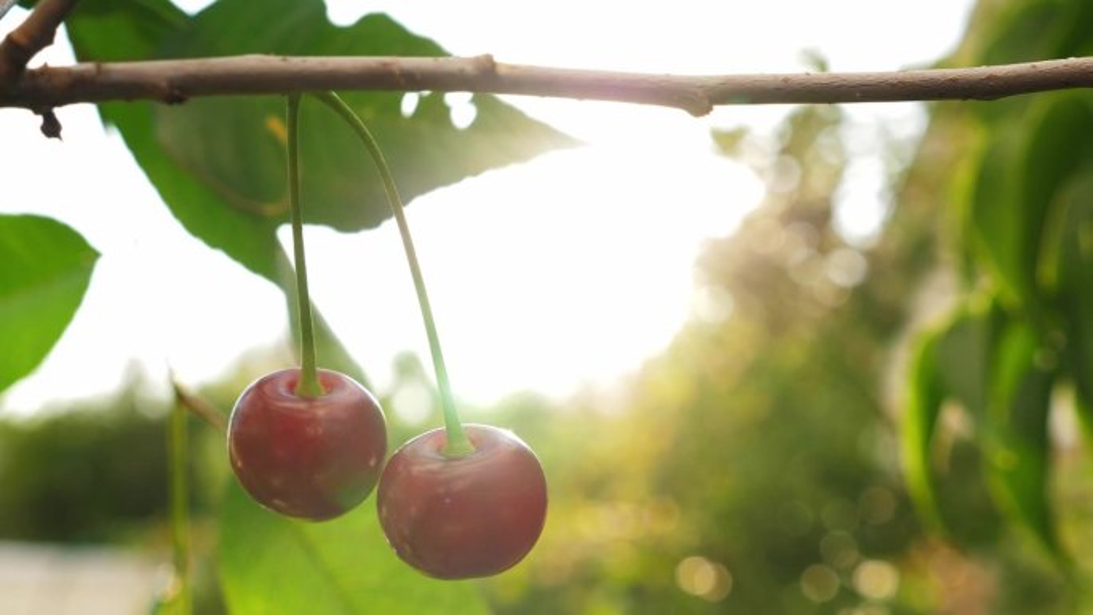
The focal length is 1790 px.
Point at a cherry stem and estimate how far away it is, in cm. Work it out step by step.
Location: (419, 280)
Endpoints: (336, 95), (467, 452)
Size in the image = sqrt((467 - 336)**2 + (452 - 95)**2) = 380 px
Real size ~ 5.1 cm
Depth = focal length * real size / size in the image = 1790 * 5.1 / 380 = 24.0 cm
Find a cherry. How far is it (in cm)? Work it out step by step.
Location: (462, 503)
Endpoints: (379, 515), (545, 492)
Size in the image = sqrt((545 - 379)**2 + (515 - 492)**2) = 168 px
Real size ~ 2.2 cm
Depth = focal length * real size / size in the image = 1790 * 2.2 / 168 = 23.4 cm
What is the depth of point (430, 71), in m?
0.198
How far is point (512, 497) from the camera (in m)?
0.238
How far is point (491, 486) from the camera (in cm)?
23.8
